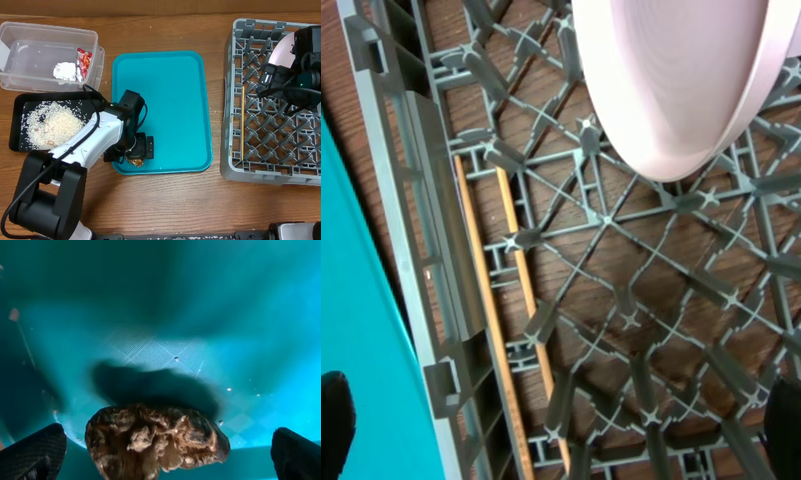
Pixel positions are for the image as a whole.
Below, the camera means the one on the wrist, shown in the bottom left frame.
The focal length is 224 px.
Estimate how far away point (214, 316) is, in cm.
8.4
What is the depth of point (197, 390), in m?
0.103
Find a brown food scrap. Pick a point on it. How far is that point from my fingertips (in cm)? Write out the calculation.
Where the fingertips would meet: at (167, 435), depth: about 9.5 cm
Brown food scrap: at (155, 438), depth: about 8.8 cm
Ahead = object depth - fingertip depth = 8.8 - 9.5 = -0.7 cm
Right of the fingertips: about -0.5 cm
Down from the fingertips: about -0.2 cm
Straight-line distance = sqrt(ahead^2 + right^2 + down^2) = sqrt((-0.7)^2 + (-0.5)^2 + (-0.2)^2) = 0.9 cm
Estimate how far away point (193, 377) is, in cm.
9.9
